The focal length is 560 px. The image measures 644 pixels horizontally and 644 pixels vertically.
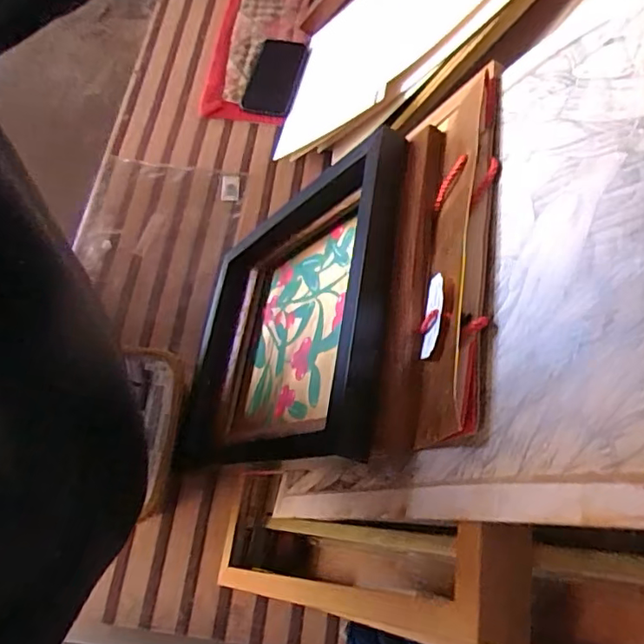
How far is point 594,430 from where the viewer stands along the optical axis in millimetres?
274

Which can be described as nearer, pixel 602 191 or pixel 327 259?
pixel 602 191

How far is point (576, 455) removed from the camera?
0.908 feet

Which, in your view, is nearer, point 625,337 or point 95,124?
point 625,337

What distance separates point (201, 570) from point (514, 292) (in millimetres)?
474

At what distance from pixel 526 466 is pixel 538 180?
0.187 metres

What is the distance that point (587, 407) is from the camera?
0.281 m

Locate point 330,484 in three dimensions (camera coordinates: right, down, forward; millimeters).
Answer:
(7, 148, 507)

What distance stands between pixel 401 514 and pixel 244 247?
1.442ft

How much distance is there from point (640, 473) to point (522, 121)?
10.36 inches

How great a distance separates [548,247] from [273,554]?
446 millimetres

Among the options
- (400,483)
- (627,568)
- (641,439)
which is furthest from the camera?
(400,483)

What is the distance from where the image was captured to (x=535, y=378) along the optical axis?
314 mm

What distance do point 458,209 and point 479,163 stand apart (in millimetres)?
37

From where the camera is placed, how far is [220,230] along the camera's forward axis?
81.4 cm

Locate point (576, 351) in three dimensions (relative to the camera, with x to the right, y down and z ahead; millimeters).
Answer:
(136, 16, 298)

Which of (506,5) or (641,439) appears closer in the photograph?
(641,439)

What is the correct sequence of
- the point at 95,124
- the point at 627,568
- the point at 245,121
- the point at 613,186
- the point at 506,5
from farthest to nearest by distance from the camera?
the point at 95,124 > the point at 245,121 > the point at 506,5 > the point at 613,186 > the point at 627,568

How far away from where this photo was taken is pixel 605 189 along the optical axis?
321 mm

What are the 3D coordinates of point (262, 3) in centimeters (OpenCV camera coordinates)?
(-10.4, -55.9, 98.1)

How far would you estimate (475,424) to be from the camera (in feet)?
1.106

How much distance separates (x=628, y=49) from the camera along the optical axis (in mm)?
345

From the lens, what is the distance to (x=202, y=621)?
0.614 meters
